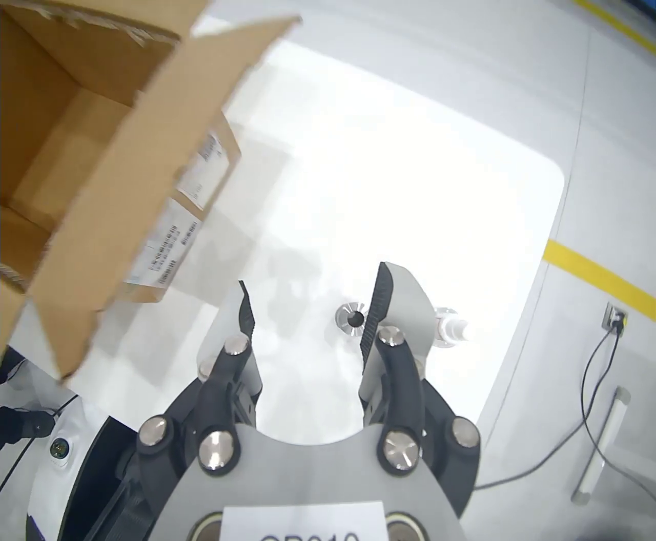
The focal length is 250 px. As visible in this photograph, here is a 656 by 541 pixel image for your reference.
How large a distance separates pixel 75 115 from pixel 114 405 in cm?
43.4

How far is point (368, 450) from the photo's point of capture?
61 millimetres

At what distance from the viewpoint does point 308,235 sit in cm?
33.3

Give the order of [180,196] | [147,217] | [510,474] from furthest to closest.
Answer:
[510,474], [180,196], [147,217]

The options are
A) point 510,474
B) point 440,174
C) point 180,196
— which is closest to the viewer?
point 180,196

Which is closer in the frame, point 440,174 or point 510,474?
point 440,174

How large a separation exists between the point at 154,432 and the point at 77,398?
0.794 meters

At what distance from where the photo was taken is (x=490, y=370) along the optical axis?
1.051 feet

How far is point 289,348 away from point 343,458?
0.272 m

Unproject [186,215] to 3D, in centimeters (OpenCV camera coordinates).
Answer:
(-16.1, -7.4, 29.2)

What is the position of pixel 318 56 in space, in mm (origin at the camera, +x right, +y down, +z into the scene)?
(-4, -341, 353)

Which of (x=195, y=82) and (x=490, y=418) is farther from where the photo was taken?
(x=490, y=418)

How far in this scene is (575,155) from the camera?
1014 mm

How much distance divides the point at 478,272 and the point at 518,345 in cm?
80.8

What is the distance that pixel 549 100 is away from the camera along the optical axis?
103.9 centimetres

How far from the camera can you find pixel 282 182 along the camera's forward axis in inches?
13.32

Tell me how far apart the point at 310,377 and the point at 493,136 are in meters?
0.436

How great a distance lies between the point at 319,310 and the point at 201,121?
0.793 feet

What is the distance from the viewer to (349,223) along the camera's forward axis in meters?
0.334

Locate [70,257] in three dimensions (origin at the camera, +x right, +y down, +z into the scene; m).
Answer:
(-0.159, -0.014, 0.149)

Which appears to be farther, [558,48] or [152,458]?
[558,48]

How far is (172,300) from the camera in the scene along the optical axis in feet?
1.074

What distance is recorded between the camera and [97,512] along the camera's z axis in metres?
0.573
